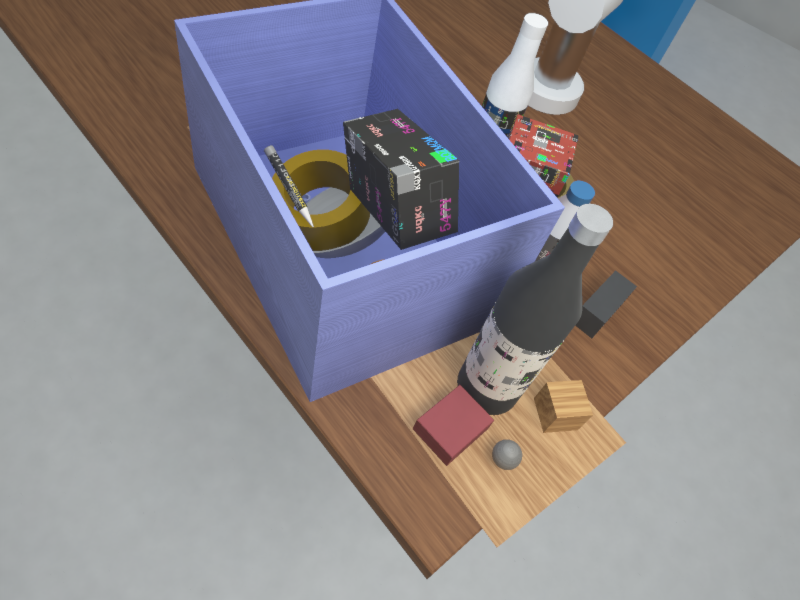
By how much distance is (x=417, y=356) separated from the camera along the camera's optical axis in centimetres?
74.4

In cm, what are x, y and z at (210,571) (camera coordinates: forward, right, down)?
(135.1, -40.8, 58.4)

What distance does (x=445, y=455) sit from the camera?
26.21 inches

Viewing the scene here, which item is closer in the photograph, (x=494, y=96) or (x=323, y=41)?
(x=323, y=41)

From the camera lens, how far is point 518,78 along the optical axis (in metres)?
0.820

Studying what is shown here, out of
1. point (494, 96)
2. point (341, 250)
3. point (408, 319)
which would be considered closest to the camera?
point (408, 319)

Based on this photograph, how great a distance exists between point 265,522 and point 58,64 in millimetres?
1008

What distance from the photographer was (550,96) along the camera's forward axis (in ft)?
3.356

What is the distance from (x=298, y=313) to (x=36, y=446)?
1.147 m

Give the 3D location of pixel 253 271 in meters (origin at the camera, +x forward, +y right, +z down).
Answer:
(0.734, -0.171, -0.033)

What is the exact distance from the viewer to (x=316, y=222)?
679 millimetres

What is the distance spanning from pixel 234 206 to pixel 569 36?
589mm

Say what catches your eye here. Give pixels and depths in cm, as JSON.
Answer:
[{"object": "marker", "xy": [287, 182], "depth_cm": 66.5}, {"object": "ball", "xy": [507, 454], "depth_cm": 66.5}]

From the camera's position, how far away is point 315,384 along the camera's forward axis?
2.172 ft

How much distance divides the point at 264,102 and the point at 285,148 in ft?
0.308

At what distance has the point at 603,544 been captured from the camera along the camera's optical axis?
5.010ft

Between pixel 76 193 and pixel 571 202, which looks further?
pixel 76 193

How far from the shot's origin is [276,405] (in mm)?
1585
